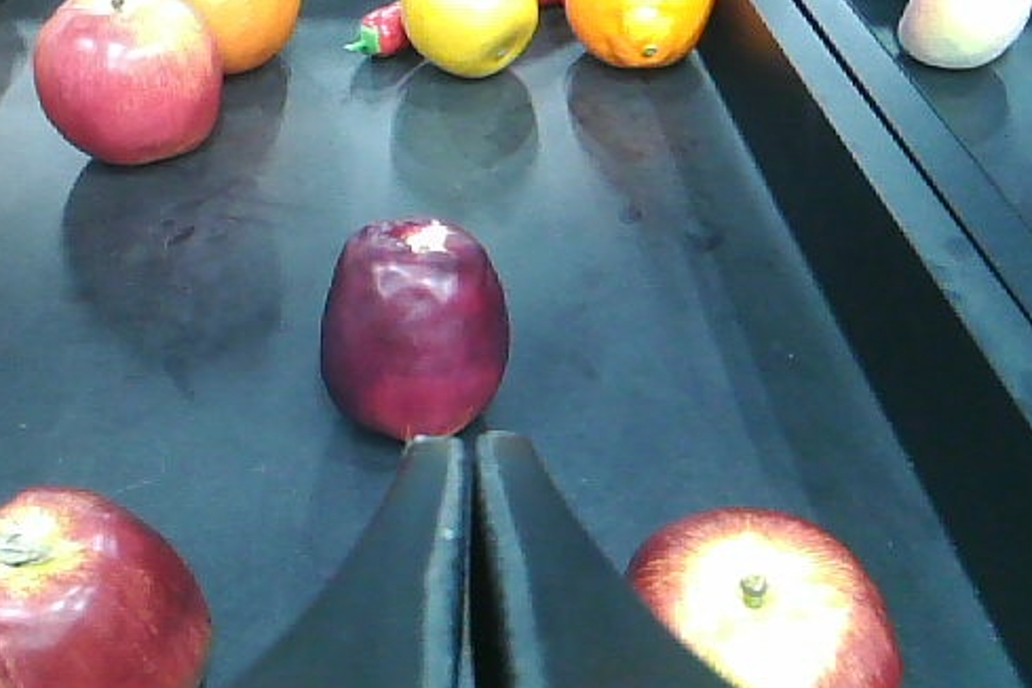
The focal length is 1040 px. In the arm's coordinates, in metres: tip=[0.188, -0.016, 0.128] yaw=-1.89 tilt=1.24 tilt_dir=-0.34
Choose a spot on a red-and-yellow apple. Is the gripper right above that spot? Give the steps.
Red-and-yellow apple: pixel (767, 627)
Where the gripper would land: below the image
Offset right in the image ≈ 0.092 m
Offset up in the image ≈ 0.073 m
Image right, in the arm's axes = (cos(yaw), sin(yaw)) = (cos(-1.89), sin(-1.89)) = (-0.314, -0.949)
Image up, in the arm's axes = (-sin(yaw), cos(yaw)) = (0.949, -0.314)
Move = offset right × image right + offset up × image up = 0.092 × (-0.314, -0.949) + 0.073 × (0.949, -0.314) = (0.040, -0.110) m
Target = tip + move = (0.188, -0.016) + (0.040, -0.110) = (0.228, -0.126) m
Distance to move = √(0.040² + (-0.110)²) = 0.117 m
Lined up (within 0.02 m)? 0.117 ≥ 0.02, so no
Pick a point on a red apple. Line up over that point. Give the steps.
Red apple: pixel (64, 636)
Where the gripper would land: below the image
Offset right in the image ≈ -0.089 m
Offset up in the image ≈ 0.069 m
Image right, in the arm's axes = (cos(yaw), sin(yaw)) = (cos(-1.89), sin(-1.89)) = (-0.314, -0.949)
Image up, in the arm's axes = (-sin(yaw), cos(yaw)) = (0.949, -0.314)
Move = offset right × image right + offset up × image up = -0.089 × (-0.314, -0.949) + 0.069 × (0.949, -0.314) = (0.093, 0.063) m
Target = tip + move = (0.188, -0.016) + (0.093, 0.063) = (0.281, 0.047) m
Distance to move = √(0.093² + 0.063²) = 0.112 m
Lined up to begin with (within 0.02 m)? 0.112 ≥ 0.02, so no
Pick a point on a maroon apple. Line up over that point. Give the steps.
Maroon apple: pixel (414, 326)
Where the gripper would land: below the image
Offset right in the image ≈ -0.004 m
Offset up in the image ≈ 0.199 m
Image right, in the arm's axes = (cos(yaw), sin(yaw)) = (cos(-1.89), sin(-1.89)) = (-0.314, -0.949)
Image up, in the arm's axes = (-sin(yaw), cos(yaw)) = (0.949, -0.314)
Move = offset right × image right + offset up × image up = -0.004 × (-0.314, -0.949) + 0.199 × (0.949, -0.314) = (0.190, -0.059) m
Target = tip + move = (0.188, -0.016) + (0.190, -0.059) = (0.378, -0.075) m
Distance to move = √(0.190² + (-0.059)²) = 0.199 m
Lined up to begin with (within 0.02 m)? 0.199 ≥ 0.02, so no
